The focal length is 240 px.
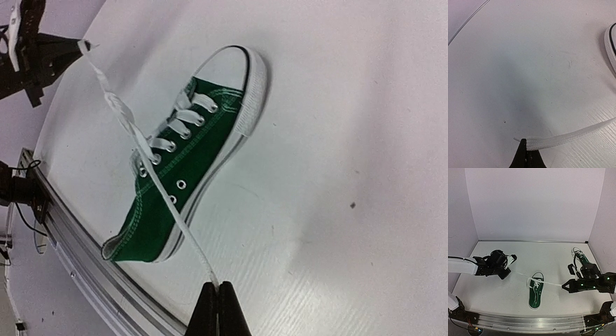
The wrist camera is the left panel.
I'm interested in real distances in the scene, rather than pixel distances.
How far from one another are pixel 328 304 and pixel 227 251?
0.357 feet

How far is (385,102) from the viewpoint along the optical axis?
0.587 ft

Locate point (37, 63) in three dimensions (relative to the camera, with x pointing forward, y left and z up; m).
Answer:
(0.213, 0.217, 0.125)

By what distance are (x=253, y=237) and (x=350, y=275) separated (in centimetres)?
9.7

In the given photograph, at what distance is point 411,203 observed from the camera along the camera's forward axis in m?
0.15

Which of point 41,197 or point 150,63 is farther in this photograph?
point 41,197

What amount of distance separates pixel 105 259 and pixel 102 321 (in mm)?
174

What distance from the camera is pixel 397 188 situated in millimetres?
163

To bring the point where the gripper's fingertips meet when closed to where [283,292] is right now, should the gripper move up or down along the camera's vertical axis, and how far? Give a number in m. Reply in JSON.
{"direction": "down", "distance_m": 0.060}

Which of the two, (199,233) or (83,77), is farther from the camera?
(83,77)

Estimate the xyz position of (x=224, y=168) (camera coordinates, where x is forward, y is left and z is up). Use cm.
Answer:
(24.8, -0.6, 0.0)

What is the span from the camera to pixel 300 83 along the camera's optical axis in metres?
0.22

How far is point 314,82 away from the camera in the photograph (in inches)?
8.55

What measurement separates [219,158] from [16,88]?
10.75 inches

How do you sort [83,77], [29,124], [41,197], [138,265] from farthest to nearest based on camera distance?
[29,124], [83,77], [41,197], [138,265]

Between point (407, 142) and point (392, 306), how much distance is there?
0.464 ft

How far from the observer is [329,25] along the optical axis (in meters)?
0.22

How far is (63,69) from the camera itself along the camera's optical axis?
26.5 cm

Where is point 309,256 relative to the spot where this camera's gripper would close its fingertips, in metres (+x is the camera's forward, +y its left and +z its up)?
(0.096, -0.077, -0.025)

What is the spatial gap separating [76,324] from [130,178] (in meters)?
0.29

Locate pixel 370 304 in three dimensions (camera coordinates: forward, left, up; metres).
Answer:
(0.153, -0.128, -0.114)

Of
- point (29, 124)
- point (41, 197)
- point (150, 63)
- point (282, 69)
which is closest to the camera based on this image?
point (282, 69)

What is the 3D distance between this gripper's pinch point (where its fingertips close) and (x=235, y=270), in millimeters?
135

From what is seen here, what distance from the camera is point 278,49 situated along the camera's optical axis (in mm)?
244

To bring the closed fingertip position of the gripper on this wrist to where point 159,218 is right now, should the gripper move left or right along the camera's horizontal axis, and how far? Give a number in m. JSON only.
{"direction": "left", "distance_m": 0.059}

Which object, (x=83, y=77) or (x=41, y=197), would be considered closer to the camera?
(x=41, y=197)

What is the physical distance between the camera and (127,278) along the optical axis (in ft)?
0.93
